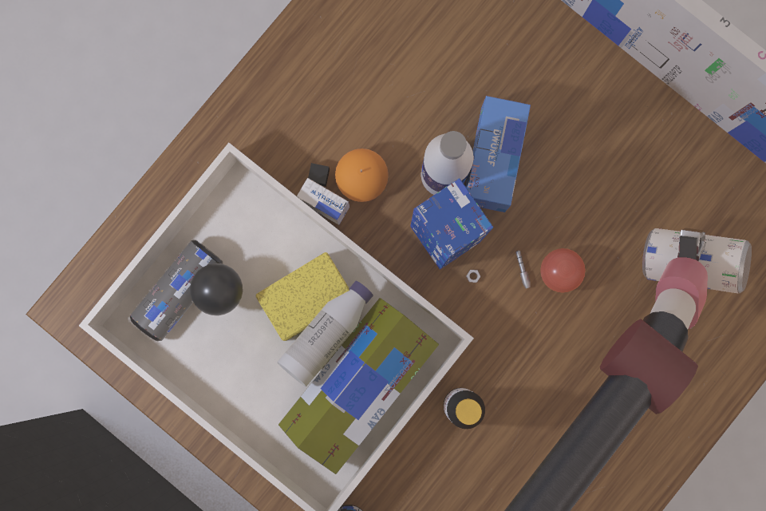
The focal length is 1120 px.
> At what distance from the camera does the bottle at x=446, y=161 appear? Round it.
4 ft.
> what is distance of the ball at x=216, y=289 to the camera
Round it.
5 ft.
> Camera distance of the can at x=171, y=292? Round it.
5 ft.
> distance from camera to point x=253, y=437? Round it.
5 ft.
